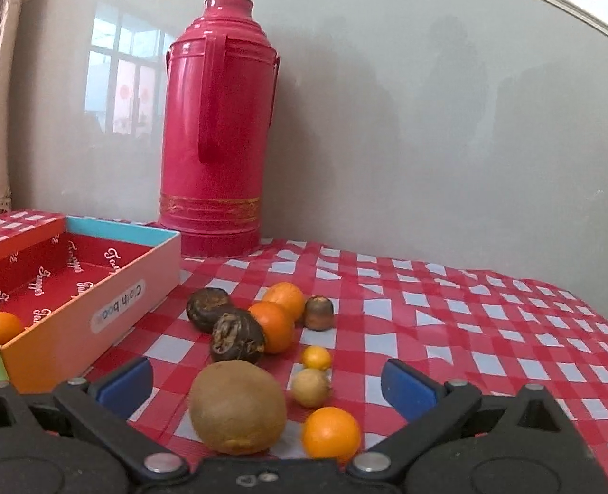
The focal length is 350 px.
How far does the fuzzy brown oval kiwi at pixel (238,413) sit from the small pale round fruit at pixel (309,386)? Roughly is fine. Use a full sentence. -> The distance of the small pale round fruit at pixel (309,386) from the fuzzy brown oval kiwi at pixel (238,413) is about 60 millimeters.
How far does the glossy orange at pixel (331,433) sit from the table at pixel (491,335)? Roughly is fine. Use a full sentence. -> The distance of the table at pixel (491,335) from the glossy orange at pixel (331,433) is about 253 millimeters.
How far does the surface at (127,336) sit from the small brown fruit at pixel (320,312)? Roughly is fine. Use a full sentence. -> The distance of the small brown fruit at pixel (320,312) from the surface at (127,336) is about 163 millimeters.
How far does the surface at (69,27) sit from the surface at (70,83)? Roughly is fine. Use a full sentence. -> The distance of the surface at (70,83) from the surface at (69,27) is about 137 millimeters.
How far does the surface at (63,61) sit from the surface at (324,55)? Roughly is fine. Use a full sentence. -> The distance of the surface at (324,55) from the surface at (63,61) is about 523 millimeters.
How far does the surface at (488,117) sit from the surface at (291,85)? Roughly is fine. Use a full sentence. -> The distance of the surface at (291,85) from the surface at (488,117) is about 316 millimeters.
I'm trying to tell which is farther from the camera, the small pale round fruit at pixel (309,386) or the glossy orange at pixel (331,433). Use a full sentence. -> Of the pair the small pale round fruit at pixel (309,386) and the glossy orange at pixel (331,433), the one farther out is the small pale round fruit.
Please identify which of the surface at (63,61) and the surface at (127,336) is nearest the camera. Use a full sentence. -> Between the surface at (127,336) and the surface at (63,61), the nearer to the camera turns out to be the surface at (127,336).
